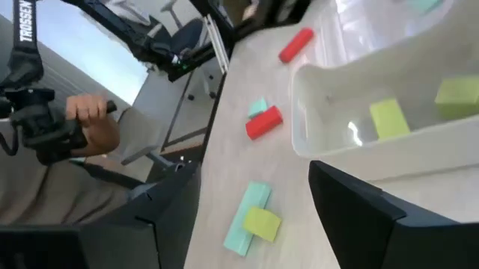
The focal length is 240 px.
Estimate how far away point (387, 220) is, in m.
0.06
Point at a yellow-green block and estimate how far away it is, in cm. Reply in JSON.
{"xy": [262, 223], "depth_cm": 27.9}
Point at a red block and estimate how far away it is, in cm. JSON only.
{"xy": [268, 119], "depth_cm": 39.1}
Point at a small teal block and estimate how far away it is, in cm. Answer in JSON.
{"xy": [258, 107], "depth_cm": 41.9}
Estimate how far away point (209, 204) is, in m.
0.39
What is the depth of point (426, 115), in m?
0.25
